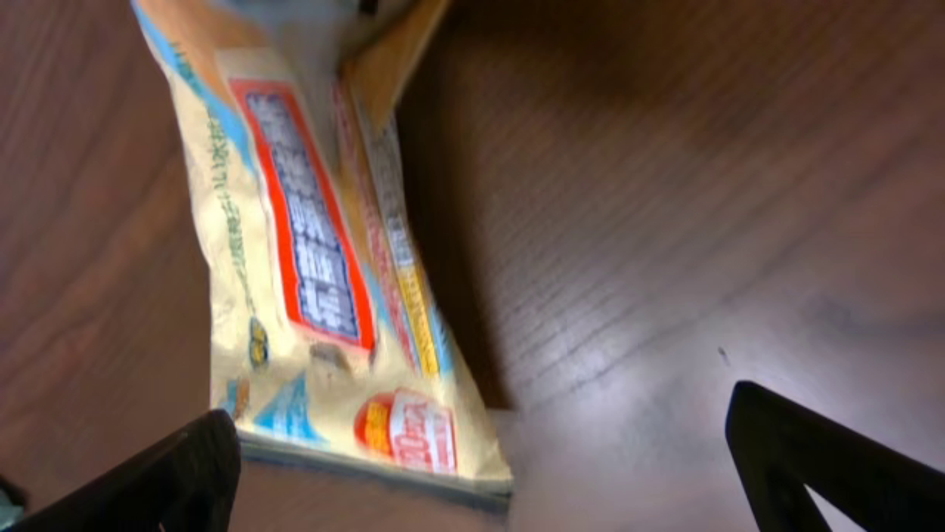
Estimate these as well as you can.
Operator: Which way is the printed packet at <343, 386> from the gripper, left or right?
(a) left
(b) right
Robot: (a)
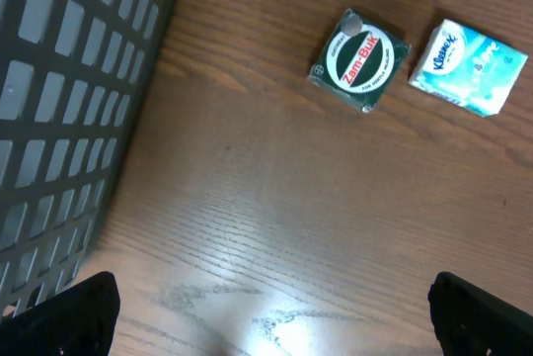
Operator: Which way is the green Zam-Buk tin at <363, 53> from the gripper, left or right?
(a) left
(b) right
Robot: (b)
